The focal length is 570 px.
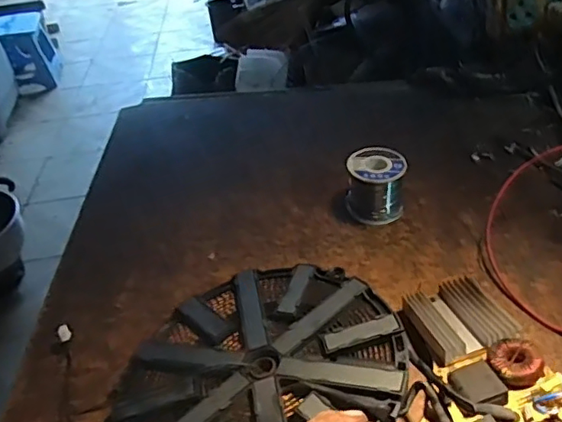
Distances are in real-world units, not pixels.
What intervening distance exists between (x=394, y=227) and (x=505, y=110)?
0.264m

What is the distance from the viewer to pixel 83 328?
1.453 ft

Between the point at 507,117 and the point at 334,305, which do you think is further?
the point at 507,117

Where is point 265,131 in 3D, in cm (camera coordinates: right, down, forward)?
(-1.6, -9.2, 66.5)

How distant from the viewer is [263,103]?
0.732m

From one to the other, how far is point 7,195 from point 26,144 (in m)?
0.728

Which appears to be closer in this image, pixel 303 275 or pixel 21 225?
pixel 303 275

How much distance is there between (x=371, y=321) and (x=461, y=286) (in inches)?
3.54

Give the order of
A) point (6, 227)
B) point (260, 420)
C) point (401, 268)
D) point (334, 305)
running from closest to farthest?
point (260, 420), point (334, 305), point (401, 268), point (6, 227)

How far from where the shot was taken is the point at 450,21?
112.9 centimetres

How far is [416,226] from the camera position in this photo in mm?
502

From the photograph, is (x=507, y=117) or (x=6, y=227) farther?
(x=6, y=227)

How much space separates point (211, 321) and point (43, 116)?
2.481 meters

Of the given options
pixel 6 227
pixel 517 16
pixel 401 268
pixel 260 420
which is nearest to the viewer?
pixel 260 420

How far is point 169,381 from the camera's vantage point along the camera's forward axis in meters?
0.376

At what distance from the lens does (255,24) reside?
2563mm

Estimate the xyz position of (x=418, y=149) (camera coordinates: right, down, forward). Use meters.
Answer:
(0.150, -0.067, 0.599)

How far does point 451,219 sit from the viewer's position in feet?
1.661

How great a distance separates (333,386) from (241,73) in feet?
6.188

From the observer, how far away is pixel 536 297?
1.392 ft

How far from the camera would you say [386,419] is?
1.045 ft

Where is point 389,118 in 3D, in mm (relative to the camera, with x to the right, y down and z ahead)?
(130, -111, 666)

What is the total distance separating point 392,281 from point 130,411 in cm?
21.3
